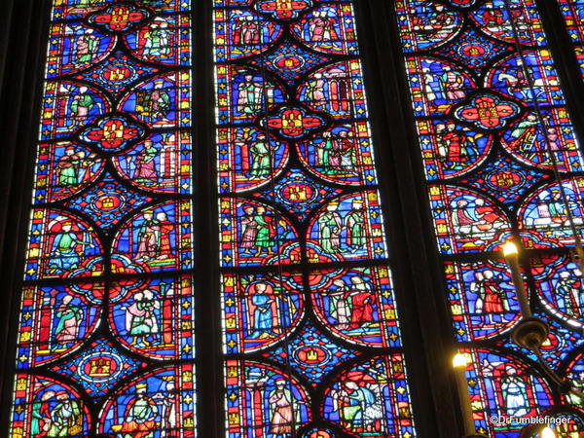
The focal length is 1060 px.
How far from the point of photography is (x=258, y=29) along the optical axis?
9641mm

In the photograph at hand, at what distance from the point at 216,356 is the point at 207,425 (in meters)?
0.55

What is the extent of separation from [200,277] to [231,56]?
93.4 inches

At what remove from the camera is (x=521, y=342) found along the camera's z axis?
4.68 meters

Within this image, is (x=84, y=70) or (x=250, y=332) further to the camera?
(x=84, y=70)

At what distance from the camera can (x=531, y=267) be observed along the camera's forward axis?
804 cm

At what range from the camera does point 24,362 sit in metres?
7.72

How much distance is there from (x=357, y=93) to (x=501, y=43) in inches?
56.3

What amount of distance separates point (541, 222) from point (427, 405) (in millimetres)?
1892

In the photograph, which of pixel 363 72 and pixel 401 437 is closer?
pixel 401 437

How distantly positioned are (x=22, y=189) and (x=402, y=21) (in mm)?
3721

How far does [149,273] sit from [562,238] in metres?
3.20

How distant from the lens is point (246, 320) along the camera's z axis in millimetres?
7824

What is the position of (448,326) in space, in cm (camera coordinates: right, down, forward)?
(113, 78, 764)

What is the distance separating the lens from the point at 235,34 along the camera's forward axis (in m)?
9.64

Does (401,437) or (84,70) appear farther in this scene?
(84,70)

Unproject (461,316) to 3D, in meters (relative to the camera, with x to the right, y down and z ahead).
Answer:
(1.25, 0.72, 7.80)

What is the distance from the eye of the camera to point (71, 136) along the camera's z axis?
897 centimetres

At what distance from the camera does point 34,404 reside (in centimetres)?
751

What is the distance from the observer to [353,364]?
761 centimetres

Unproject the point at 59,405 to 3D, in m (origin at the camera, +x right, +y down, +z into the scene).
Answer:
(-1.64, 1.32, 7.49)
